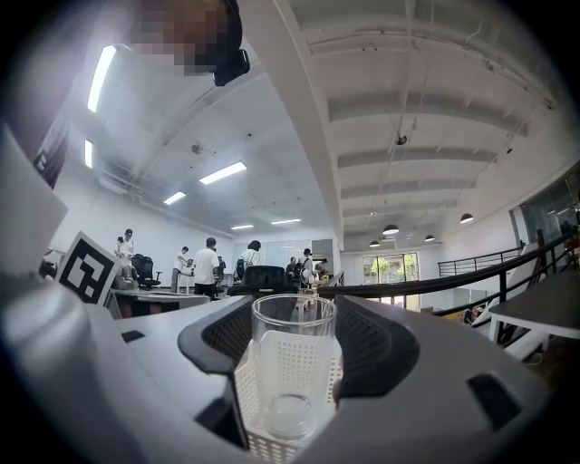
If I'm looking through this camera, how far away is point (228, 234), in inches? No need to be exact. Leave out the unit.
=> 256
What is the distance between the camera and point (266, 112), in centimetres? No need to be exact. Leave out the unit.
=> 195
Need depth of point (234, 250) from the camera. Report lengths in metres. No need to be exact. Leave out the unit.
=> 6.69
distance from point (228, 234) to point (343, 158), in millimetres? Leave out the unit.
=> 5988
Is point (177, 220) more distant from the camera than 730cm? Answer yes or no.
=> no
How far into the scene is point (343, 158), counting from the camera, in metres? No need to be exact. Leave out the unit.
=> 3.09
